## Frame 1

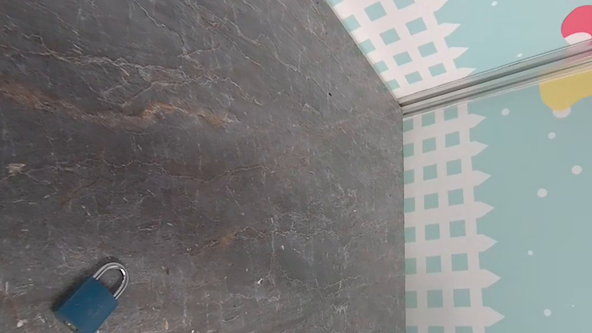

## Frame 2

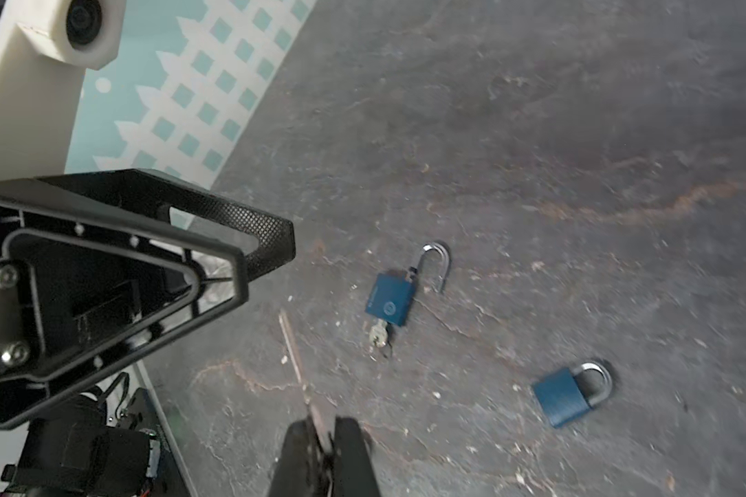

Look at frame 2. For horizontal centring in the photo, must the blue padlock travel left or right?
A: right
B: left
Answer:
B
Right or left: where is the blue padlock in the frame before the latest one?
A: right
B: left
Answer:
B
